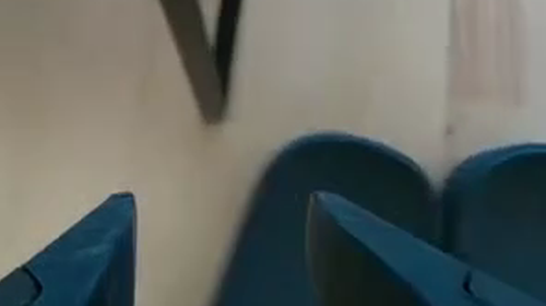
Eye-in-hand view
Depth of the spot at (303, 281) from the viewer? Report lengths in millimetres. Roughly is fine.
94mm.
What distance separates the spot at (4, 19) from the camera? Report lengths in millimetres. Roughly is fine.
279mm.
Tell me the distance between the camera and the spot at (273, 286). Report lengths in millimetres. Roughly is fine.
243mm.
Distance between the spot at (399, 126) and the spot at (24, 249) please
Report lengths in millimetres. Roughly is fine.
181mm.
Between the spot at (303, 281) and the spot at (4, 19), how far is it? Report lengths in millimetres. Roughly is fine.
247mm.
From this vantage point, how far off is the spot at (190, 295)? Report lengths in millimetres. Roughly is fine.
264mm.
